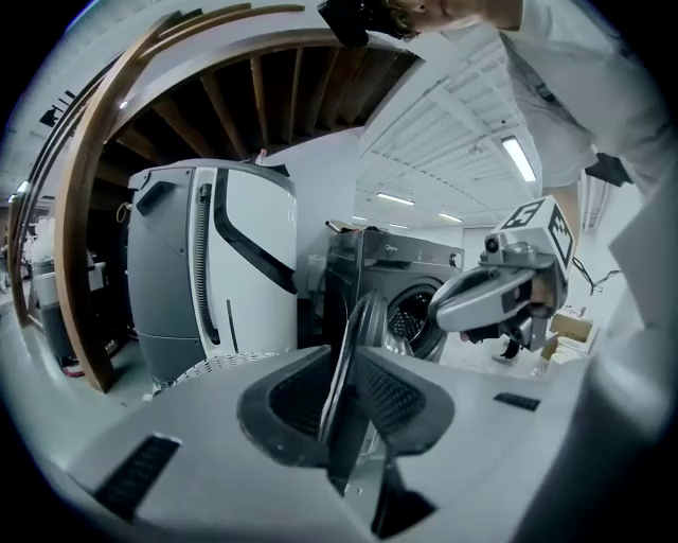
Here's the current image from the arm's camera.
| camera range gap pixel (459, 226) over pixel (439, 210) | 2.5 feet |
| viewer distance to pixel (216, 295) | 1.4 feet |
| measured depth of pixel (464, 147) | 5.8 feet |
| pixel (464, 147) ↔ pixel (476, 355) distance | 9.9 feet |
